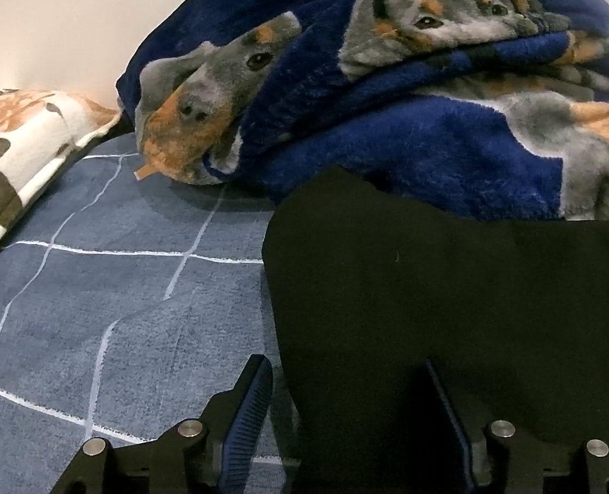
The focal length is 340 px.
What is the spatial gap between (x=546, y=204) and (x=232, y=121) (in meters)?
0.187

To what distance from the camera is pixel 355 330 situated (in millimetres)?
120

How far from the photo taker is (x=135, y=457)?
67mm

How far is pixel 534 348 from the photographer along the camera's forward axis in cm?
11.1

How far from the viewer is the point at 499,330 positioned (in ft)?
0.391

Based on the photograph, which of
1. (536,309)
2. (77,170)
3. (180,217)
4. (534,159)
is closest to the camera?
(536,309)

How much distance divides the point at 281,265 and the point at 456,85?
13.7cm

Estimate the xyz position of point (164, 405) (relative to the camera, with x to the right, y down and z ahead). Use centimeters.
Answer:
(-6.0, 6.4, 12.2)

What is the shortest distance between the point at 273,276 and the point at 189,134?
0.106 meters

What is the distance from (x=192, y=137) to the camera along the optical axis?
0.616ft

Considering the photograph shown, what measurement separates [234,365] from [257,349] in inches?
0.48

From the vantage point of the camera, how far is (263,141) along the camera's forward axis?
0.598ft

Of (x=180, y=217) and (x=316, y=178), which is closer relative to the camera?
(x=316, y=178)

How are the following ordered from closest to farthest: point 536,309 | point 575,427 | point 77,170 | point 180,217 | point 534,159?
point 575,427, point 536,309, point 534,159, point 180,217, point 77,170

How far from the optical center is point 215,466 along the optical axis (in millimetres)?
65

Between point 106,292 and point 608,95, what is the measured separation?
0.377 meters

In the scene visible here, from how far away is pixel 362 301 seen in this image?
12.8 cm

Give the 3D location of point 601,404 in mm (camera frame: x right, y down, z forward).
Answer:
(118, 62, 86)

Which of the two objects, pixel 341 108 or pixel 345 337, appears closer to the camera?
pixel 345 337

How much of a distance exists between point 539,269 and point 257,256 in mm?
150

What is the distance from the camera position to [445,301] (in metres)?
0.129

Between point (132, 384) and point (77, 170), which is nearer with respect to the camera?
point (132, 384)

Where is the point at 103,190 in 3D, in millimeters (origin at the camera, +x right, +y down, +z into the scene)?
(-180, -53, 262)
